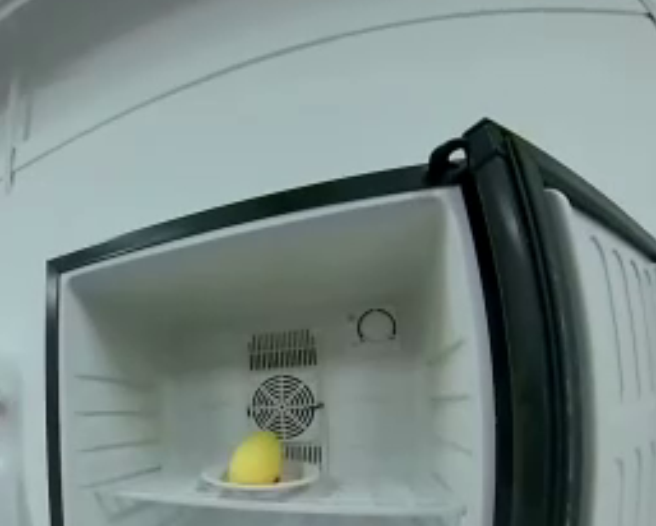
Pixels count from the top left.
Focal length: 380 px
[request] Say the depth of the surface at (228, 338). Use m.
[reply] 0.51
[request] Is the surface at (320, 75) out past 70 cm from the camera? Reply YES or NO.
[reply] YES
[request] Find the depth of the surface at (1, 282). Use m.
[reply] 1.14
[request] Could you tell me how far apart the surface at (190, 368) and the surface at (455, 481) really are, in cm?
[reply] 36
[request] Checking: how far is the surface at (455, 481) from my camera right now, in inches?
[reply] 12
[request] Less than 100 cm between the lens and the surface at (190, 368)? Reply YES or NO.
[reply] YES
